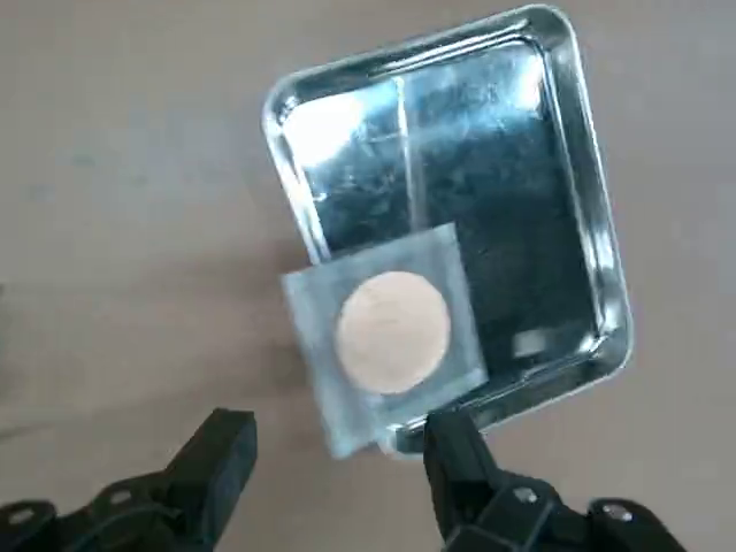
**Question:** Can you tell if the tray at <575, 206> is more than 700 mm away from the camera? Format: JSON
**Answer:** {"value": false}

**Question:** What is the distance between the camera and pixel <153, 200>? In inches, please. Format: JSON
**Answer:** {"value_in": 10.7}

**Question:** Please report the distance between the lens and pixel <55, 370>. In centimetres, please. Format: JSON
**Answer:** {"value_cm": 27.9}

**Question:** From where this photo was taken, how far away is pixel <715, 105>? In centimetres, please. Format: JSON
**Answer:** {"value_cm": 33.2}

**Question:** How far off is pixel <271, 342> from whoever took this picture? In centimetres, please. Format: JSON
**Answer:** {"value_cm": 30.2}

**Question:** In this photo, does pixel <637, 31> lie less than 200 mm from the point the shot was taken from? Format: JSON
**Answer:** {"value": false}

